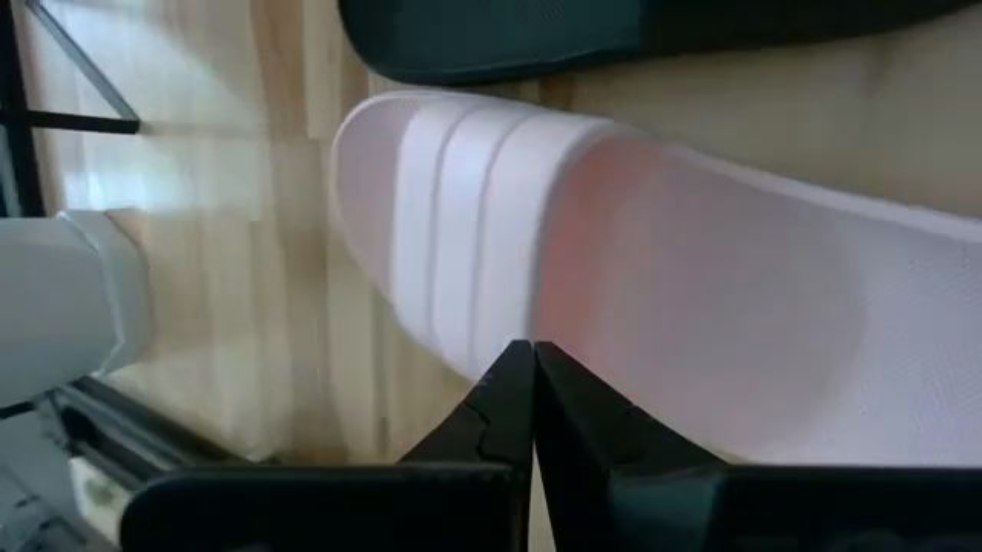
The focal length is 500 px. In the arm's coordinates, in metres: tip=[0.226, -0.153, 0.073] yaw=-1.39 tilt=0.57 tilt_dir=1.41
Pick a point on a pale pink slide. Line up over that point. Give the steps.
Pale pink slide: at (761, 298)
Where the gripper would land: (640, 302)
Gap right in the picture ≈ 0.038 m
Gap up in the picture ≈ 0.005 m
Picture right, in the arm's axes = (cos(yaw), sin(yaw)) = (cos(-1.39), sin(-1.39)) = (0.180, -0.984)
Picture up, in the arm's axes = (-sin(yaw), cos(yaw)) = (0.984, 0.180)
Move = gap right × picture right + gap up × picture up = 0.038 × (0.180, -0.984) + 0.005 × (0.984, 0.180) = (0.012, -0.036) m
Goal = tip + move = (0.226, -0.153) + (0.012, -0.036) = (0.238, -0.189) m
Length of the move = √(0.012² + (-0.036)²) = 0.038 m
Lined up before moving (within 0.02 m)? 0.038 ≥ 0.02, so no
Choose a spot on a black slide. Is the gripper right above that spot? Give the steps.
Black slide: at (448, 43)
Where the gripper would land: (640, 302)
Gap right in the picture ≈ -0.067 m
Gap up in the picture ≈ 0.091 m
Picture right, in the arm's axes = (cos(yaw), sin(yaw)) = (cos(-1.39), sin(-1.39)) = (0.180, -0.984)
Picture up, in the arm's axes = (-sin(yaw), cos(yaw)) = (0.984, 0.180)
Move = gap right × picture right + gap up × picture up = -0.067 × (0.180, -0.984) + 0.091 × (0.984, 0.180) = (0.077, 0.082) m
Goal = tip + move = (0.226, -0.153) + (0.077, 0.082) = (0.303, -0.071) m
Length of the move = √(0.077² + 0.082²) = 0.112 m
Lined up (within 0.02 m)? 0.112 ≥ 0.02, so no
